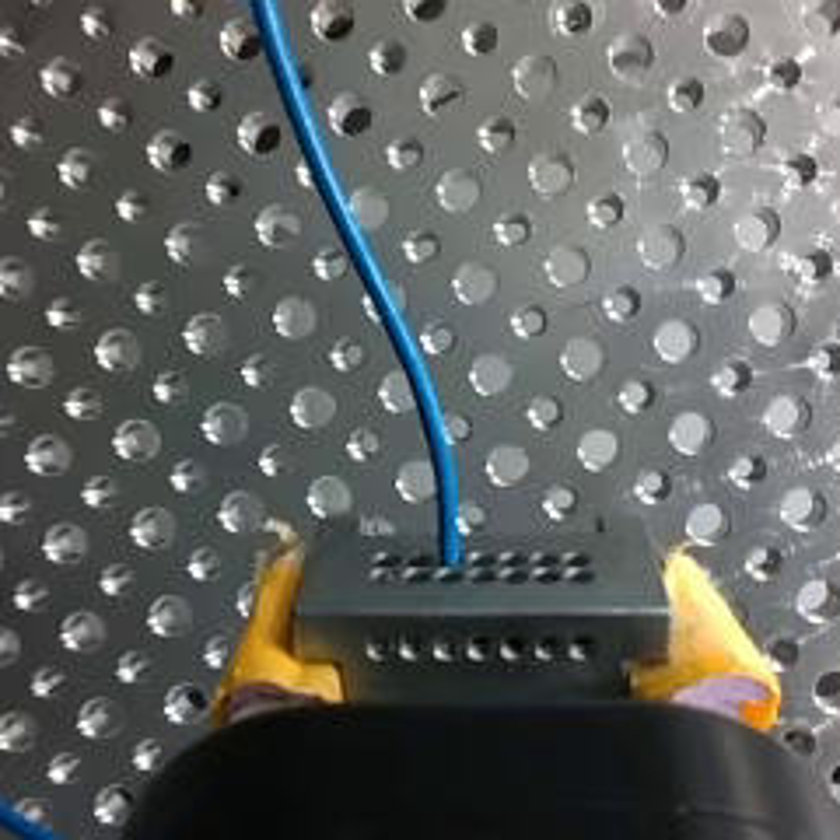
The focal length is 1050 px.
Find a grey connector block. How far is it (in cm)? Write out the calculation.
Location: (516, 628)
Opposite edges: (295, 614), (666, 609)
Apparent span = √((666 - 295)² + (614 - 609)²) = 371 px
Physical span ≈ 4.0 cm
Depth = focal length × physical span / apparent span = 1050 × 4.0 / 371 = 11.3 cm
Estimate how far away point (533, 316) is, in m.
0.232
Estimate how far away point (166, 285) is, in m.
0.231
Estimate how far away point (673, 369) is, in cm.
22.6
